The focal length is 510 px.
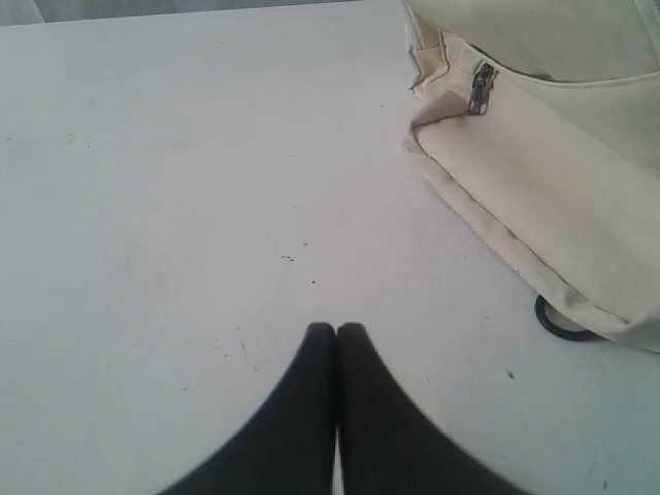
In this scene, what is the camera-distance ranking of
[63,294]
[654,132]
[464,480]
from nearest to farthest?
[464,480], [654,132], [63,294]

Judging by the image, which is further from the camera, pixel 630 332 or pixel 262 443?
pixel 630 332

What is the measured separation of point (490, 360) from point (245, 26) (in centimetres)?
52.2

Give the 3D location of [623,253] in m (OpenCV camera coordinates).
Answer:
(0.150, 0.015, 0.261)

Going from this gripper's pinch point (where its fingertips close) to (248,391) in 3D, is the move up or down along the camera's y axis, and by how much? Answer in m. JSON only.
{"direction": "down", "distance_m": 0.052}

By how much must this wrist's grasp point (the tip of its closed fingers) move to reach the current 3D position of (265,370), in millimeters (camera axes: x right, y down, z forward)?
(-34, 44, 144)

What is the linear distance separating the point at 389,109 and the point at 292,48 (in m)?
0.18

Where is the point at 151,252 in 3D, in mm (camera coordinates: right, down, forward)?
(-117, 18, 336)

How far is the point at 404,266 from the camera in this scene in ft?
1.02

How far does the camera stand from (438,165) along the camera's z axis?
1.240ft

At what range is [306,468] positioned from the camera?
6.4 cm

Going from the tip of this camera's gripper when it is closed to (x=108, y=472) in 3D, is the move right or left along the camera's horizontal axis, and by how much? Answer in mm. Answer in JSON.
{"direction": "left", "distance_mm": 100}

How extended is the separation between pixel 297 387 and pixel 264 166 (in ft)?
1.07

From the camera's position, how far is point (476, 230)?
31.2cm

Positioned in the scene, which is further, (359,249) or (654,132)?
(359,249)

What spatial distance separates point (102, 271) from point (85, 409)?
97 mm

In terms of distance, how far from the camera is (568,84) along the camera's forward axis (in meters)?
0.24

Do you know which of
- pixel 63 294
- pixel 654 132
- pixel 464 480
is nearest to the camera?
pixel 464 480

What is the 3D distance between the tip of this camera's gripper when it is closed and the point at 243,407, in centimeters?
14.8

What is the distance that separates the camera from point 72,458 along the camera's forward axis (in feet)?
0.77

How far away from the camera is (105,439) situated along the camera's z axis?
241mm

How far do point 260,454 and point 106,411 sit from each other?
0.22m

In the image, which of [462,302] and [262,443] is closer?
[262,443]

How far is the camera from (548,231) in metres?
0.29

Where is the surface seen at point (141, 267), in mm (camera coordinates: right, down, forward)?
(-119, 28, 326)

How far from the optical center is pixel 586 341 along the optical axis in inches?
10.39

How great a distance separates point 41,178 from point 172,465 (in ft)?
0.92
